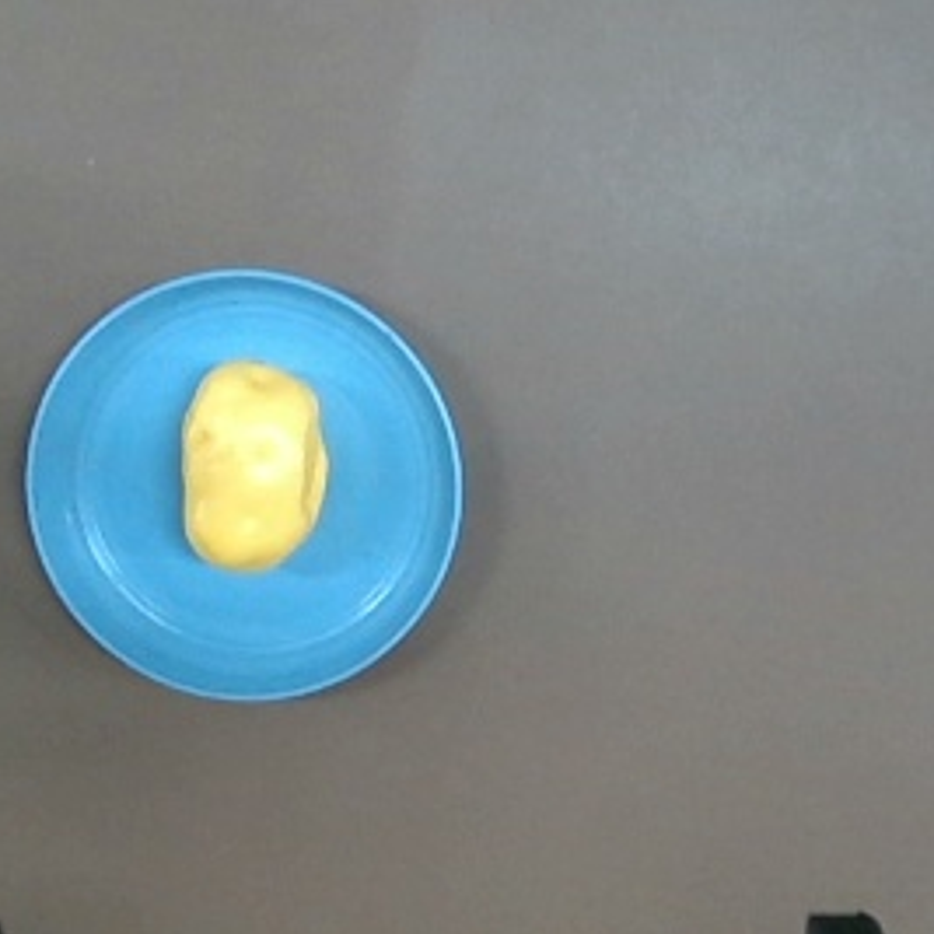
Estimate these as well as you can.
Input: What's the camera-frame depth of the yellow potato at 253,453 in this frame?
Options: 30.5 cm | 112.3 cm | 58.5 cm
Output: 58.5 cm
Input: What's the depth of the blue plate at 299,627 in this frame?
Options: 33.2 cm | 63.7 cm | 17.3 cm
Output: 63.7 cm
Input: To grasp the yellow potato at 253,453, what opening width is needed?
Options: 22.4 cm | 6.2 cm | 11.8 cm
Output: 6.2 cm
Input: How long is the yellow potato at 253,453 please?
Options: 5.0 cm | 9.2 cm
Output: 9.2 cm
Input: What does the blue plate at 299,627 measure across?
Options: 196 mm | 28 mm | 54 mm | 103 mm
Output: 196 mm
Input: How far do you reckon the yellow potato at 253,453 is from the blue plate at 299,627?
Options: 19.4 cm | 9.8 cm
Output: 9.8 cm
